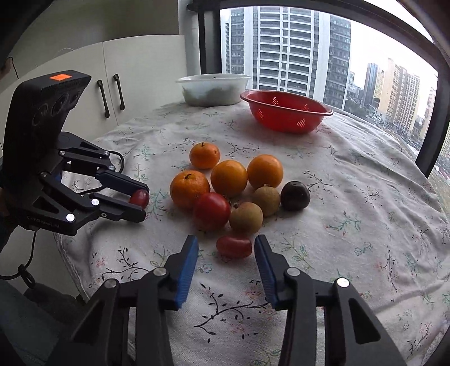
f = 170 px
Putting the reddish tomato at (141, 197) into the spot the red colander currently occupies means moving it which way in the image, left or right?
=> Right
If the column index for the reddish tomato at (141, 197) were accidentally copied from the red tomato at (211, 209), would it be too small or too large, with columns numbered left to right?
=> Too large
Listing the red colander and the red tomato at (211, 209) by position from left to right, someone accidentally reversed the order. Which ended up last, the red colander or the red tomato at (211, 209)?
=> The red tomato
Suppose a sound pulse were emitted from the camera. Which would it hit later, the red colander or the reddish tomato at (141, 197)?
=> The red colander
